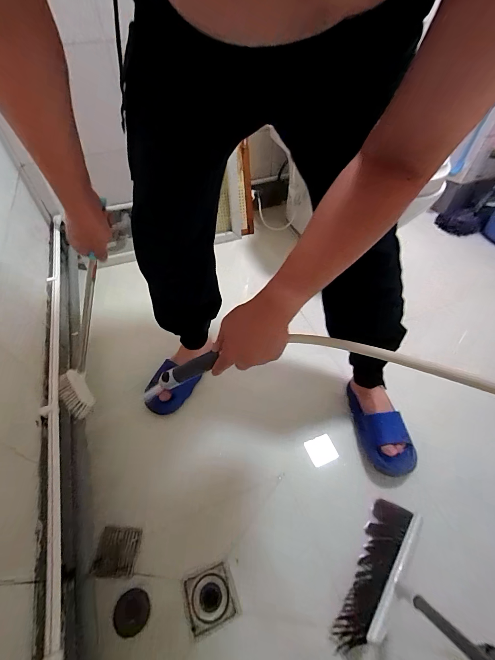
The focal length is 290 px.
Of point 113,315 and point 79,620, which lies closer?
point 79,620

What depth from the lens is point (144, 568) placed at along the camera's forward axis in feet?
2.146

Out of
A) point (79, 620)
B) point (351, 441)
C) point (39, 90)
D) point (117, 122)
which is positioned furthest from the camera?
point (117, 122)

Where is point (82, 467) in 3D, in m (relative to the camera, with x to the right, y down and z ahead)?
(-0.390, 0.326, 0.692)

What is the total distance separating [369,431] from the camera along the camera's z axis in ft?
2.647

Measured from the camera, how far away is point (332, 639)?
1.913 ft

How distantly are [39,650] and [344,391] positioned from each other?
0.843 m

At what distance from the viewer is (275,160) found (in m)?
1.454

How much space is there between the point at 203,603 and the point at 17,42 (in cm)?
94.2

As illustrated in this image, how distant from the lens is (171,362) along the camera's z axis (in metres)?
0.925

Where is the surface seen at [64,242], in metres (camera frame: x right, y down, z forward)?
(-0.731, -0.351, 1.167)

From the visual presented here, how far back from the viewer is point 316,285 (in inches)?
14.11

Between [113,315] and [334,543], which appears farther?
[113,315]

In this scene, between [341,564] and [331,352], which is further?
[331,352]

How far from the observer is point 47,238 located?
3.666ft

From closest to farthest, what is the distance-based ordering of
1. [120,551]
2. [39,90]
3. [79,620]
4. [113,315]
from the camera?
[39,90]
[79,620]
[120,551]
[113,315]

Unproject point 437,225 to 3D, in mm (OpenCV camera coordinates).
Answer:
(1045, -576, 1606)

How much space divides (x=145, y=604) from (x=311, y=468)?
1.690ft

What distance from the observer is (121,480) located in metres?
0.766

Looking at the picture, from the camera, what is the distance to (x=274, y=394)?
108.0 centimetres

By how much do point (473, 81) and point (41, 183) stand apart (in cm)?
140.5

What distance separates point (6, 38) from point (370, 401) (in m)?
0.950

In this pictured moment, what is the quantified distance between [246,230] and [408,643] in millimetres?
1465
